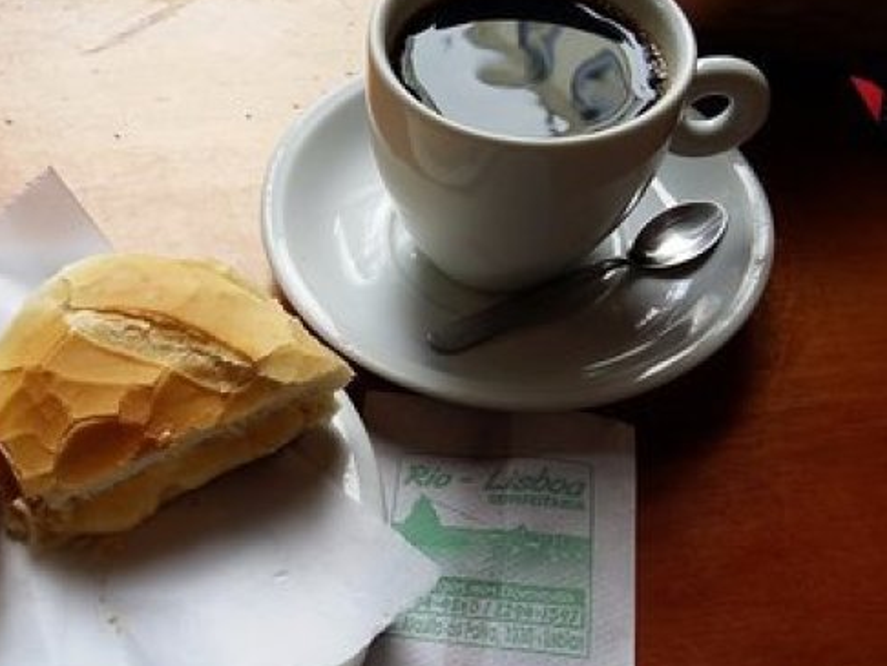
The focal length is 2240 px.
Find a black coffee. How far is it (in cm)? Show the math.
Pixel: (526, 61)
Endpoints: (395, 50), (661, 75)
Apparent size = √((661 - 395)² + (75 - 50)²) = 267 px
Physical size ≈ 7.5 cm
Depth = focal length · physical size / apparent size = 2240 · 7.5 / 267 = 62.9 cm
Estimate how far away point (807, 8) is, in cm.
68.6
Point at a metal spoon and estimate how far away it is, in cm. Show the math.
Pixel: (643, 254)
Endpoints: (431, 345), (727, 214)
Apparent size = √((727 - 431)² + (345 - 214)²) = 324 px
Physical size ≈ 9.4 cm
Depth = focal length · physical size / apparent size = 2240 · 9.4 / 324 = 65.0 cm
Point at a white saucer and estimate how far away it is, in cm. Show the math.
Pixel: (413, 296)
Endpoints: (263, 238), (745, 318)
Apparent size = √((745 - 263)² + (318 - 238)²) = 489 px
Physical size ≈ 14.0 cm
Depth = focal length · physical size / apparent size = 2240 · 14.0 / 489 = 64.1 cm
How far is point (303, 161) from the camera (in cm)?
67.2
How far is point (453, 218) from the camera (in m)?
0.618
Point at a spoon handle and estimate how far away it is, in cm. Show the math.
Pixel: (515, 309)
Endpoints: (431, 347), (625, 260)
Apparent size = √((625 - 431)² + (347 - 260)²) = 213 px
Physical size ≈ 6.0 cm
Depth = focal length · physical size / apparent size = 2240 · 6.0 / 213 = 63.1 cm
